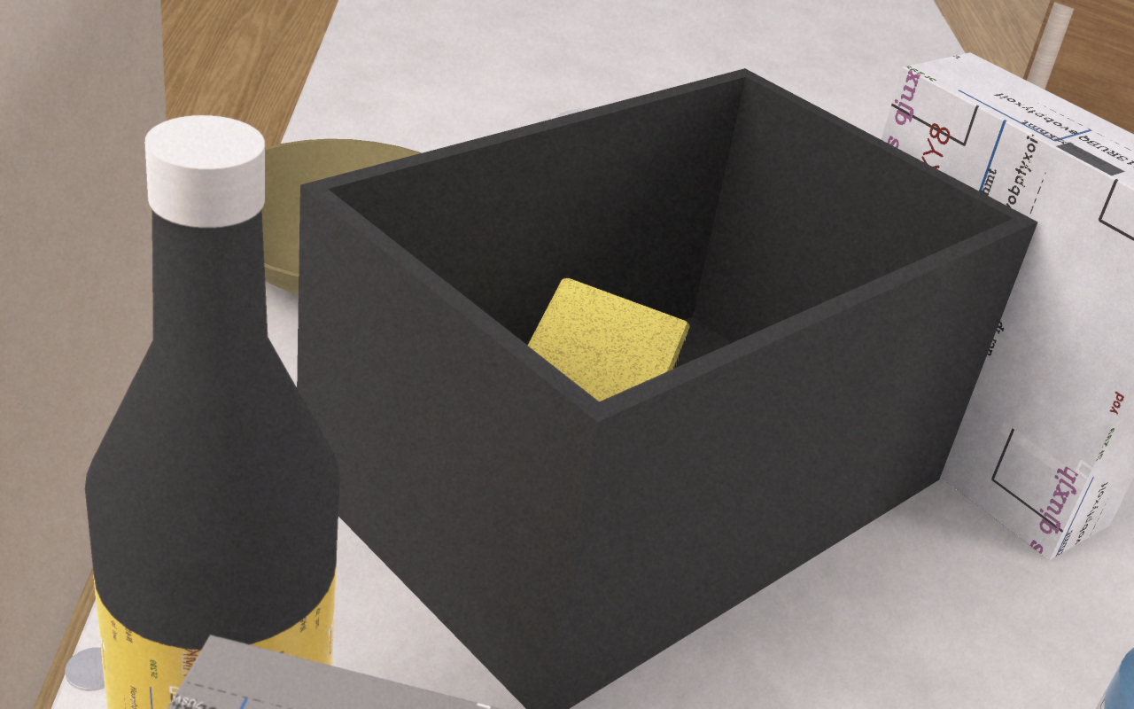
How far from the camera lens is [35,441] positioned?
154.2 cm

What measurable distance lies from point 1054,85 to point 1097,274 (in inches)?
51.61

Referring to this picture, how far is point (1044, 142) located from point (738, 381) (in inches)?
8.99

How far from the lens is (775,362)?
554 millimetres

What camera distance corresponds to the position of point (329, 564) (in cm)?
42.1

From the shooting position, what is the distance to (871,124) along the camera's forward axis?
45.49 inches

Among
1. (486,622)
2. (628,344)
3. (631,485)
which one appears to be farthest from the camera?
(628,344)

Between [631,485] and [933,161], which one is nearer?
[631,485]

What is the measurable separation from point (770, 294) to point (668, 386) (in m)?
0.311

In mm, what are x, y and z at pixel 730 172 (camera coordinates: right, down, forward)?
(98, -109, 798)

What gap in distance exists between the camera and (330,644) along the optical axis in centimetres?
44.9

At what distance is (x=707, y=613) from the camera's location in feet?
2.099

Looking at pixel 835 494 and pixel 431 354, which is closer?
pixel 431 354

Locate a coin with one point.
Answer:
(86, 670)

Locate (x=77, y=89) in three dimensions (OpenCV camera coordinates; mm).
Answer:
(-570, -308, 1552)

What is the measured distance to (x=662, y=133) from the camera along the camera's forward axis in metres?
0.741

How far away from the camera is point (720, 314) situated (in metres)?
0.842

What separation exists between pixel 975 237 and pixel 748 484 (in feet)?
0.553
